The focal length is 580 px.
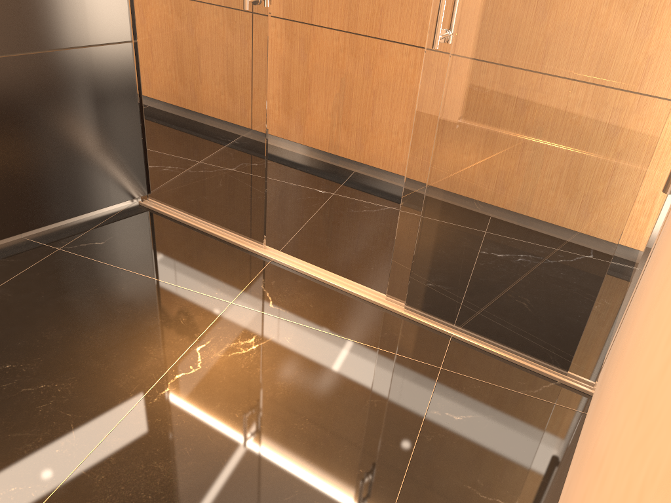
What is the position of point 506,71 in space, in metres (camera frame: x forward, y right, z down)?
(2.05, 0.60, -0.64)

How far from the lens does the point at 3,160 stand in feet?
9.06

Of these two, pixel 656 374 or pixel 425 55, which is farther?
pixel 425 55

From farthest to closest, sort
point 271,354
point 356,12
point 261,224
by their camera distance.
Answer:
point 356,12 → point 261,224 → point 271,354

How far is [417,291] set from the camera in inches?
104

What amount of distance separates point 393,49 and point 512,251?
1.78 m

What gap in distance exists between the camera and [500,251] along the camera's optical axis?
2.35 meters

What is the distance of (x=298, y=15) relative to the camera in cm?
380

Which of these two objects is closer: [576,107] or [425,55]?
[576,107]

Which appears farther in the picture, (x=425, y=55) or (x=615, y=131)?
(x=425, y=55)

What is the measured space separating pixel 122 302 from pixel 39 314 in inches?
13.4

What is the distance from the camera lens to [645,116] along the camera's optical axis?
1.88 m

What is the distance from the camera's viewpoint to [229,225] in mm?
3177

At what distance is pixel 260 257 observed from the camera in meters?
3.07

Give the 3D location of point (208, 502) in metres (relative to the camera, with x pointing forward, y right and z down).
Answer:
(1.83, -0.40, 0.79)

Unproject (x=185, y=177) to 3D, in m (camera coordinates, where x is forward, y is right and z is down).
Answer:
(3.21, -0.83, -0.41)

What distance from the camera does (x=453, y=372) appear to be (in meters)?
2.43

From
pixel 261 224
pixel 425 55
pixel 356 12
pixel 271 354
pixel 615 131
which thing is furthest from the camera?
pixel 356 12

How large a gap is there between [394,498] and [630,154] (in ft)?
4.53

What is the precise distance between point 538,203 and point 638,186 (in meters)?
0.34

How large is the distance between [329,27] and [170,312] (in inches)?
84.8

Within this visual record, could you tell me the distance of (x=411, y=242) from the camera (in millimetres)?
2592

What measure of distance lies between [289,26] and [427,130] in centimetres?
196
